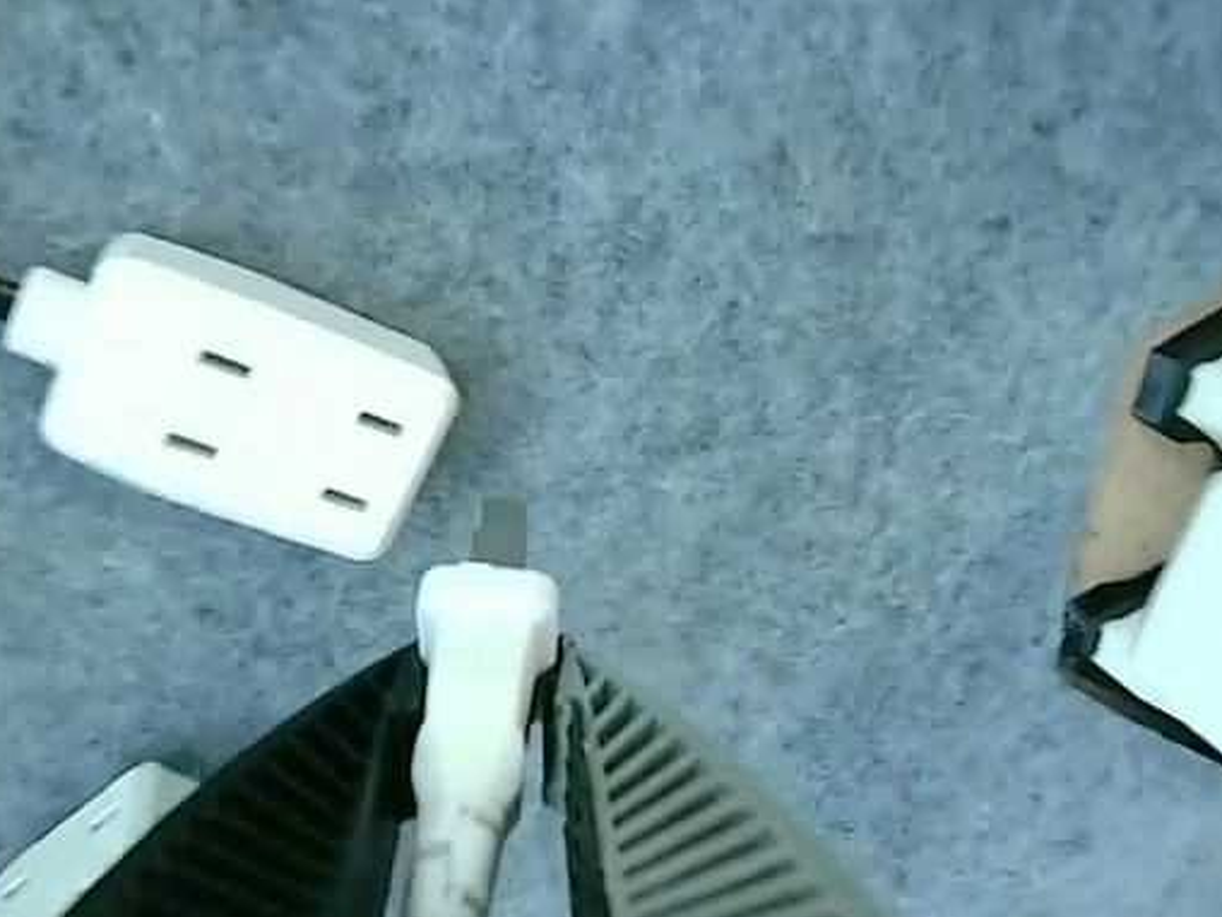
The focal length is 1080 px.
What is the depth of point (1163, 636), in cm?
18.8
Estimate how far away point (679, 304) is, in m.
0.170
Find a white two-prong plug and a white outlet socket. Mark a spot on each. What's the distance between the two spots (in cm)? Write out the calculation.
White two-prong plug: pixel (465, 752), depth: about 11.7 cm
White outlet socket: pixel (248, 403), depth: about 14.2 cm
Offset in the image plane: about 5.0 cm
Depth offset = 14.2 - 11.7 = 2.5 cm
Total distance = sqrt(offset in the image plane^2 + depth offset^2) = sqrt(5.0^2 + 2.5^2) = 5.6 cm
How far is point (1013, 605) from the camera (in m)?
0.214
